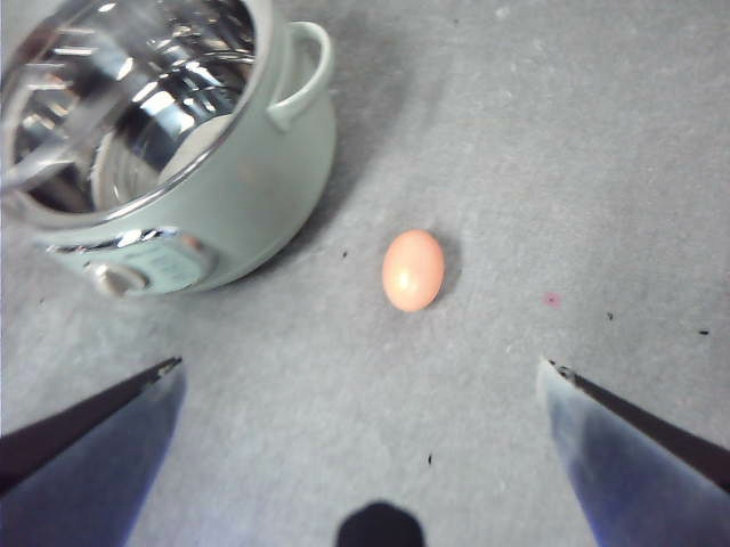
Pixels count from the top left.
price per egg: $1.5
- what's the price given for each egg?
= $1.5
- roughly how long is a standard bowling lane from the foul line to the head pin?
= it's about 60 feet, or a bit over 18 metres.
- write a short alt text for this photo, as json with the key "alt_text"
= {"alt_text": "an orange-brown egg on a grey surface near a pale green electric cooker, seen between two gripper fingers"}
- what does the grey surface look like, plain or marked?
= mottled grey with a few dark specks
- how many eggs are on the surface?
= just one
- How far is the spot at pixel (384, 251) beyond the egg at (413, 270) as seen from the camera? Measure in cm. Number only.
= 5.2
